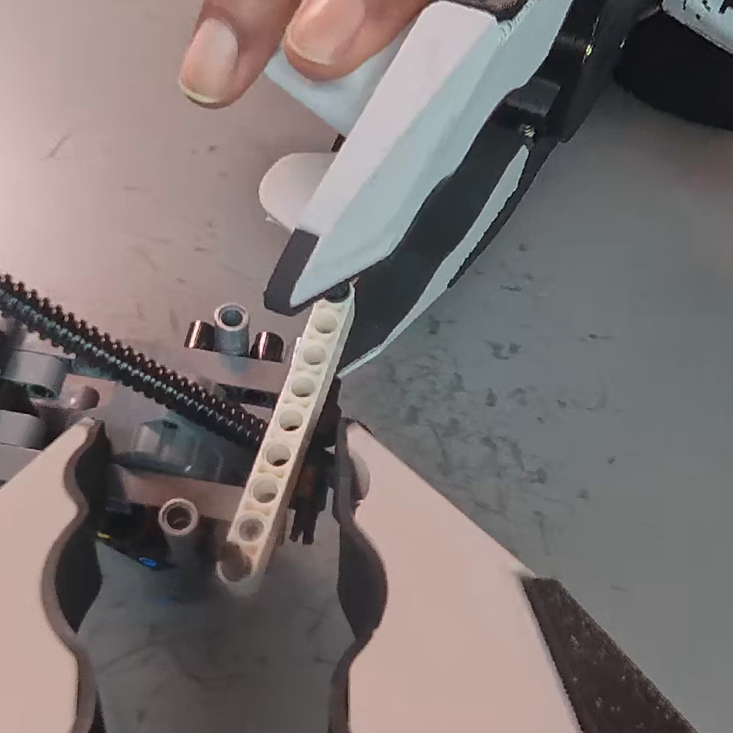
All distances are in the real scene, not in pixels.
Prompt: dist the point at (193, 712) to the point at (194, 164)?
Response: about 19.0 centimeters

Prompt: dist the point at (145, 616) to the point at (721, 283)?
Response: about 23.8 centimeters

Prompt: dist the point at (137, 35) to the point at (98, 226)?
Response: about 9.9 centimeters

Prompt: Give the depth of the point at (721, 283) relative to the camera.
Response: about 29.3 centimeters

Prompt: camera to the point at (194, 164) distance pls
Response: about 26.2 centimeters

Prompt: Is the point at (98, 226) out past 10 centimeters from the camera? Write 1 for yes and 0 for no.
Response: 1

